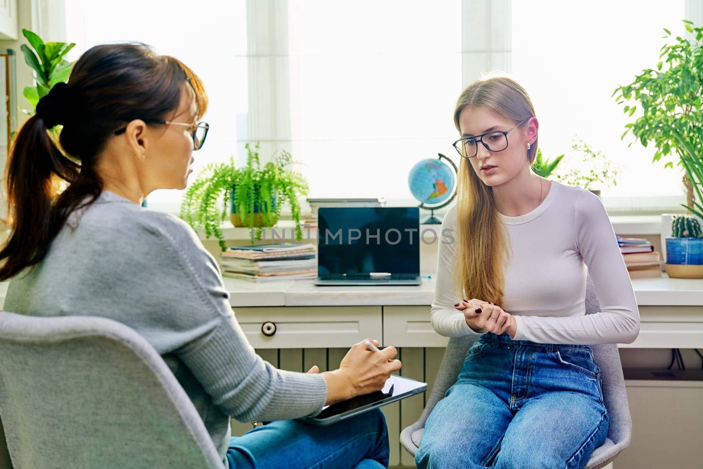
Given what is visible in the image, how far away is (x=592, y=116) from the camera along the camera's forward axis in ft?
7.89

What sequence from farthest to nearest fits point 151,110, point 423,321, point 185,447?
1. point 423,321
2. point 151,110
3. point 185,447

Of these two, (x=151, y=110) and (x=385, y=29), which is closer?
(x=151, y=110)

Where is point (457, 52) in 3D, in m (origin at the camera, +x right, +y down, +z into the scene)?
(0.41, -0.70, 2.45)

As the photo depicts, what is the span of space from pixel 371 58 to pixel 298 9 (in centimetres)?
35

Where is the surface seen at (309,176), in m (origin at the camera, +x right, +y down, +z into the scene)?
(-0.17, -0.23, 2.50)

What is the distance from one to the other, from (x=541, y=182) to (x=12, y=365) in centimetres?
118

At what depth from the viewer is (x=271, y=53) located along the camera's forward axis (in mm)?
2480

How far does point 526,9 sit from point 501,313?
1528mm

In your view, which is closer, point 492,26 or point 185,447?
point 185,447

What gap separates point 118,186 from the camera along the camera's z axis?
94cm

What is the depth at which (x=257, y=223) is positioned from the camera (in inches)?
90.7

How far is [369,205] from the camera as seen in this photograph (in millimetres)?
2150

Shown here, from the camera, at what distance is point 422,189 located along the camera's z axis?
7.42 feet

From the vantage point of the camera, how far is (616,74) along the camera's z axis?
240cm

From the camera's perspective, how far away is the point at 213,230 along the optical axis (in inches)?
89.3

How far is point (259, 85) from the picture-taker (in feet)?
8.16

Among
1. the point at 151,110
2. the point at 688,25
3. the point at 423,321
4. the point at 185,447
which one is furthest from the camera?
the point at 688,25

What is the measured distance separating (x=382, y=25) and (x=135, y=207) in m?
1.87

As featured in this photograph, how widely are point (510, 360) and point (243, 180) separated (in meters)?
1.24

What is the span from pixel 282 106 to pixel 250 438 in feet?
5.54

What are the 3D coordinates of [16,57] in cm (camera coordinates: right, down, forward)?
(-127, -67, 240)

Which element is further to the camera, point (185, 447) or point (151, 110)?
point (151, 110)
